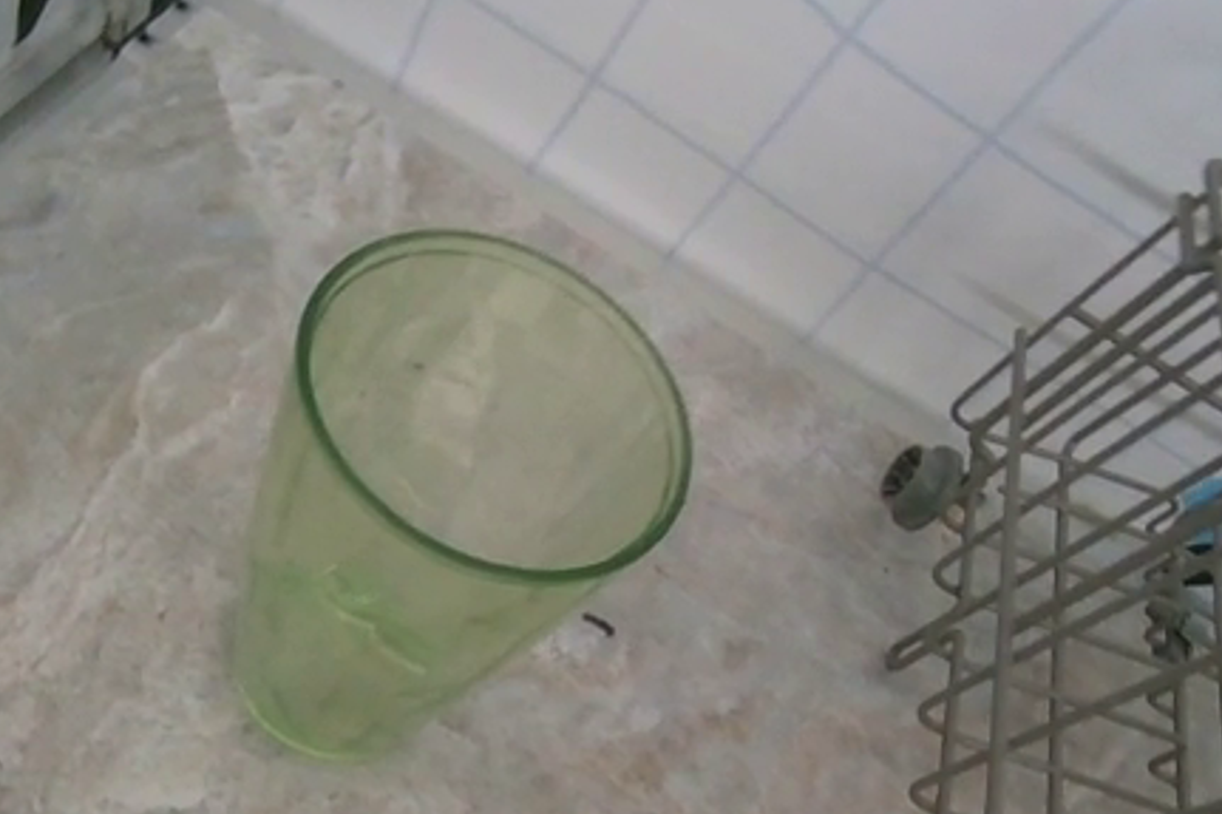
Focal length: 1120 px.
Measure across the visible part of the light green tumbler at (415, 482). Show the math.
True size: about 7.6 cm
Edge pixels: (298, 331), (536, 638)
Apparent size = sqrt((536 - 298)^2 + (638 - 331)^2) = 388 px
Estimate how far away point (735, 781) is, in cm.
36.8
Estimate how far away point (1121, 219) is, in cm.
43.0
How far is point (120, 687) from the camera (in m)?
0.304
